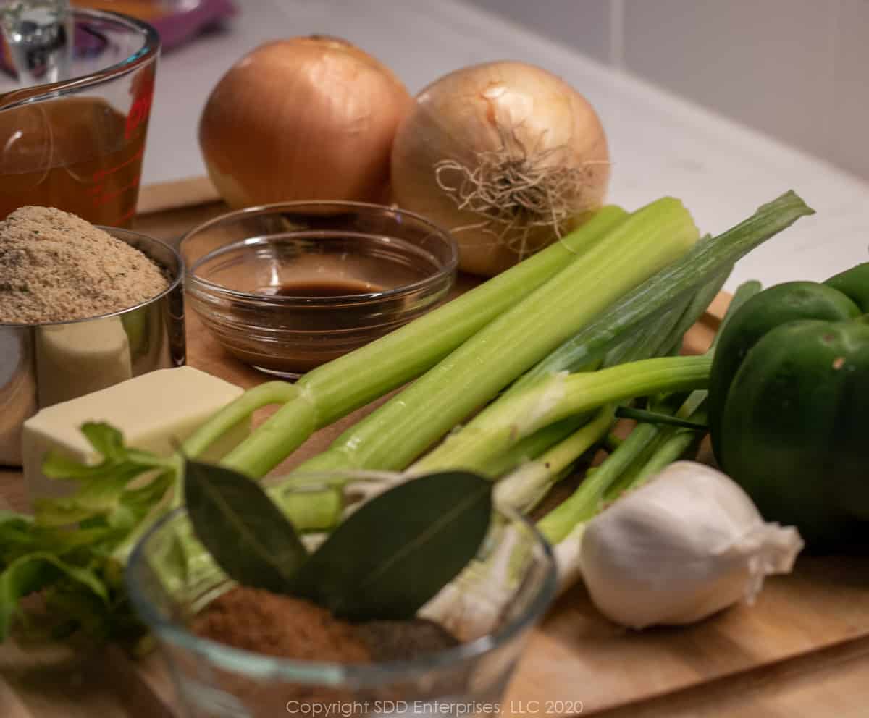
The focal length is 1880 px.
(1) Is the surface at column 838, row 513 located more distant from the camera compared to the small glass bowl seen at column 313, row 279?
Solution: No
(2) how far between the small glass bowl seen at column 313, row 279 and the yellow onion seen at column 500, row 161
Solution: 82 mm
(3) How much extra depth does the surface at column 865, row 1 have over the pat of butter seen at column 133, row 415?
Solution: 301 mm
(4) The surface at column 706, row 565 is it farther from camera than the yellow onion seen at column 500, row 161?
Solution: No
